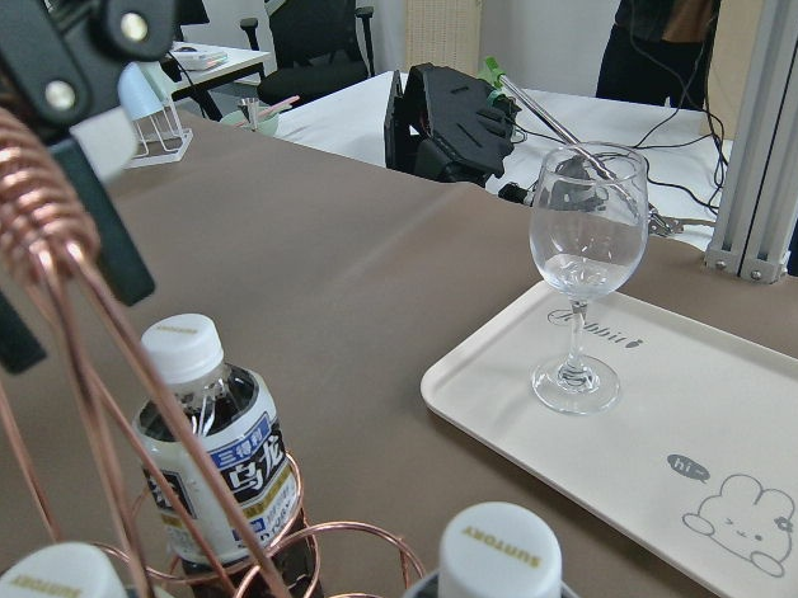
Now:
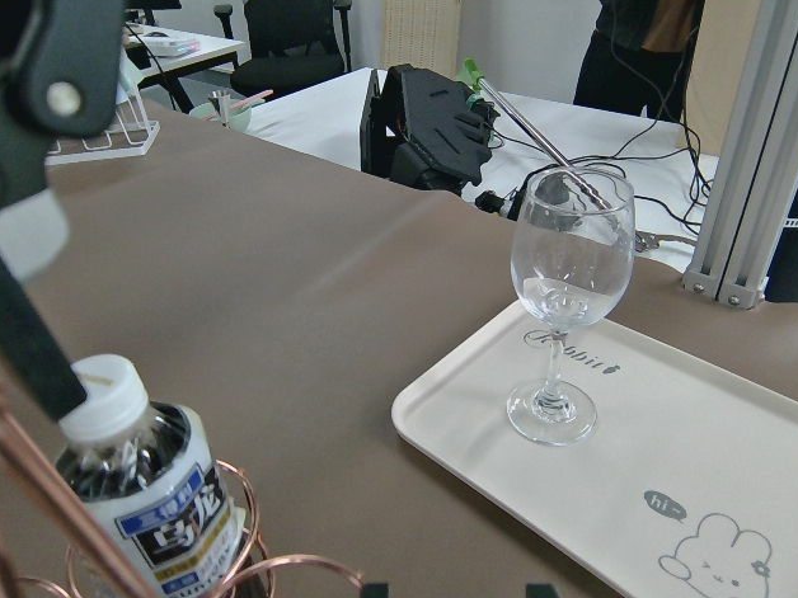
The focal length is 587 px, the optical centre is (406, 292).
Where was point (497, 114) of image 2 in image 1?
[518, 109]
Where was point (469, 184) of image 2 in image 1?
[492, 177]
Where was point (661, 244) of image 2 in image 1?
[685, 228]
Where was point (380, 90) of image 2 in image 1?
[403, 90]
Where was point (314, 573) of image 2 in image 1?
[357, 537]
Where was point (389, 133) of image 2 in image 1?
[413, 132]
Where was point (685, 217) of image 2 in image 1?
[710, 202]
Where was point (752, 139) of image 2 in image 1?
[767, 114]
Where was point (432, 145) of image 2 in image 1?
[455, 140]
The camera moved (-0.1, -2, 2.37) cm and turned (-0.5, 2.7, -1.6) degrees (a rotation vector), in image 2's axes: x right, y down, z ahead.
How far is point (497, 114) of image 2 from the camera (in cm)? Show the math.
In image 1: (518, 109)
Lens distortion: small
With the camera's turn undone = (518, 109) rotated by (0.5, -2.7, 1.6) degrees = (495, 108)
Shift in y = 108 − 114 = -6 px, too small to triangulate
Depth by eye ≈ 111.2 cm
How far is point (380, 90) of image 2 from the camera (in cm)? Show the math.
In image 1: (403, 90)
Lens distortion: small
With the camera's turn undone = (403, 90) rotated by (0.5, -2.7, 1.6) degrees = (381, 84)
Shift in y = 84 − 90 = -6 px, too small to triangulate
Depth by eye ≈ 103.7 cm
